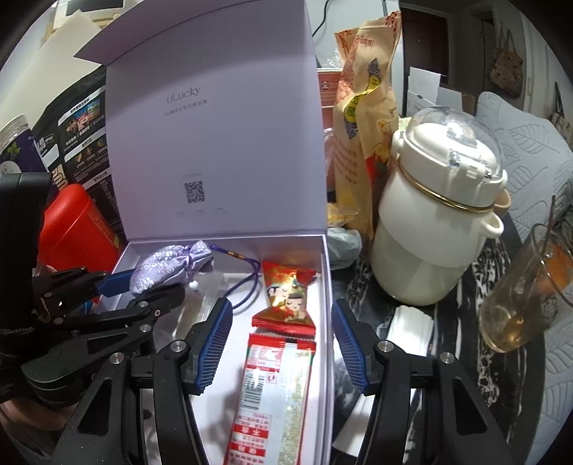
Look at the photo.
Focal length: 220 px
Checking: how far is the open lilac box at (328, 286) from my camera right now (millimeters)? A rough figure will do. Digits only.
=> 152
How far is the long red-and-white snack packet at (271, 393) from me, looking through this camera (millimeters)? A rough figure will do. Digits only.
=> 142
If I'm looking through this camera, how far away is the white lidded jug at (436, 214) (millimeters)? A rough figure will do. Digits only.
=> 108
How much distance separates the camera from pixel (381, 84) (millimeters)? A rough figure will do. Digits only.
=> 103
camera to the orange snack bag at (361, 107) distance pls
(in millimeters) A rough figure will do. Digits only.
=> 120
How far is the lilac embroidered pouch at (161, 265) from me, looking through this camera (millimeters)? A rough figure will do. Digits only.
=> 145
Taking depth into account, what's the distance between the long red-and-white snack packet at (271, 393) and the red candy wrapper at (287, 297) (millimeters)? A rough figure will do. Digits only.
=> 80
